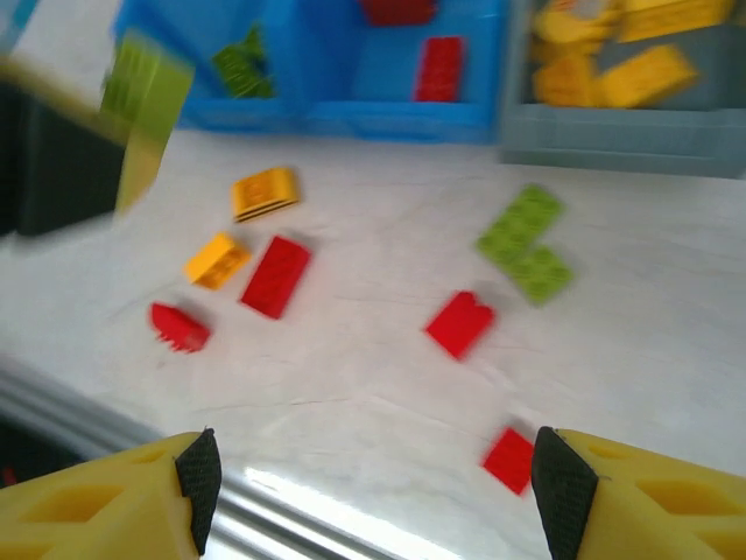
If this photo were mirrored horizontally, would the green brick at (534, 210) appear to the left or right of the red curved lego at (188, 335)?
left
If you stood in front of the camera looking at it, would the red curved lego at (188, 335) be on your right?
yes
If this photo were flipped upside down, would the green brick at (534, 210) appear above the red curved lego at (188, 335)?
no
